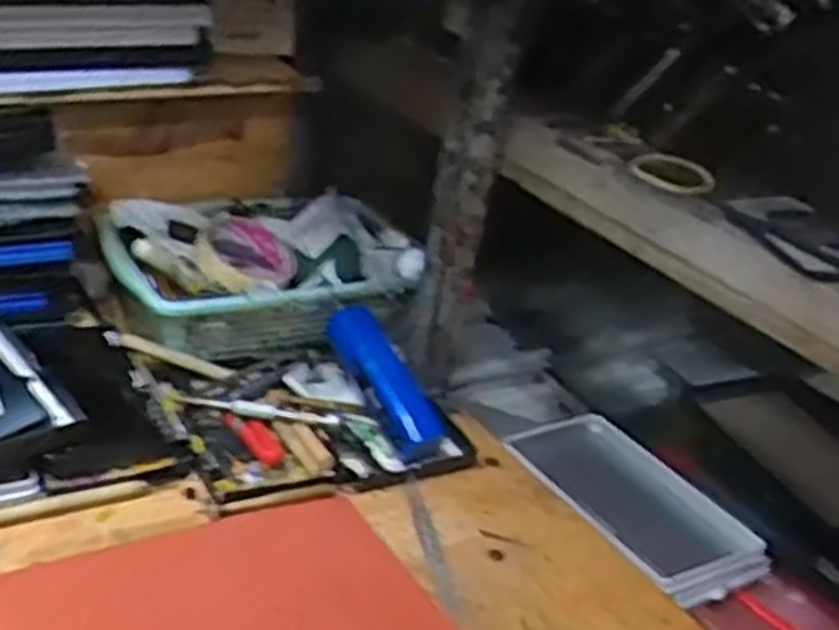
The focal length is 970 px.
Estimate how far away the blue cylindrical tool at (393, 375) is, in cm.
73.7
